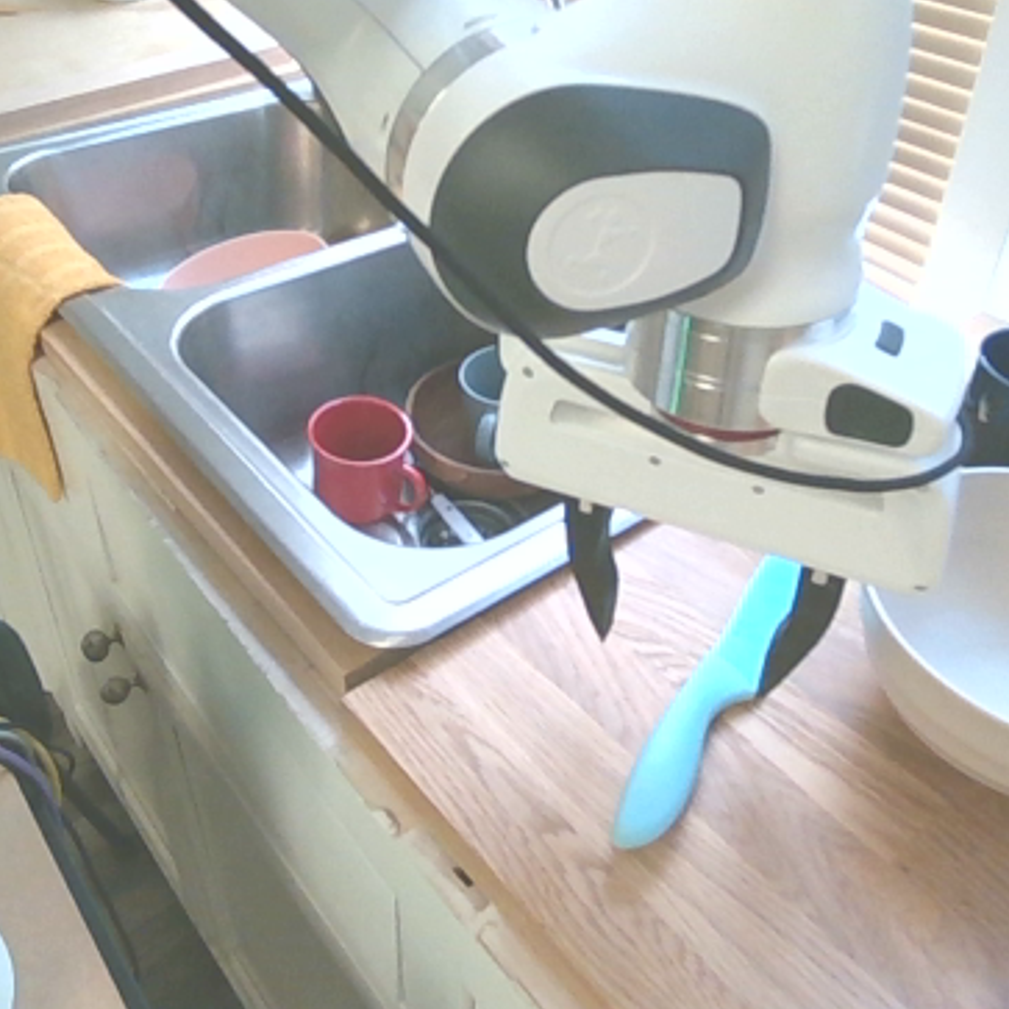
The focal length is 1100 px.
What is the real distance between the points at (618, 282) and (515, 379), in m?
0.149
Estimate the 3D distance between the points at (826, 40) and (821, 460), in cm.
16.8
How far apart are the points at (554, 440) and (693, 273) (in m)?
0.162
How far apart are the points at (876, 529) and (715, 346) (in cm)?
11.0
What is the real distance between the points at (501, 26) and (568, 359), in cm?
15.3
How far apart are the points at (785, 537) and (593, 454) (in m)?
0.088
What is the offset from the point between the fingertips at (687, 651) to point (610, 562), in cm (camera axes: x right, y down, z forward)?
-4.2, -4.8, -2.3
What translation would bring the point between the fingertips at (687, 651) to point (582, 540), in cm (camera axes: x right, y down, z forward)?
-5.6, -5.8, -2.2
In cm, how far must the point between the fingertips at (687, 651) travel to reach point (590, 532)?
8.6
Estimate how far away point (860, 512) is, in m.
0.436
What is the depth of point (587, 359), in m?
0.462
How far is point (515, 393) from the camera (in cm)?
48.7
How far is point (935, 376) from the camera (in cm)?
40.2
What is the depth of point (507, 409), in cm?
49.5
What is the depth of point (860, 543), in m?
0.443
